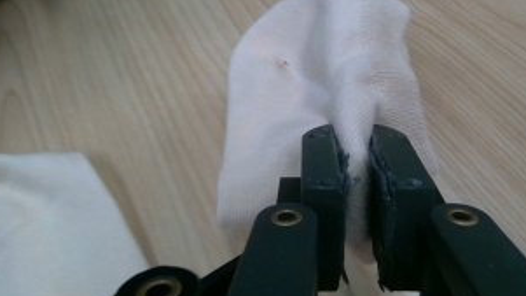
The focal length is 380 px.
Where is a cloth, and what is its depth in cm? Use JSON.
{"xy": [320, 70], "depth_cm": 10.1}
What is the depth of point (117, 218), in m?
0.138
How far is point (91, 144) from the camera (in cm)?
15.9
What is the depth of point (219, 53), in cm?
17.9
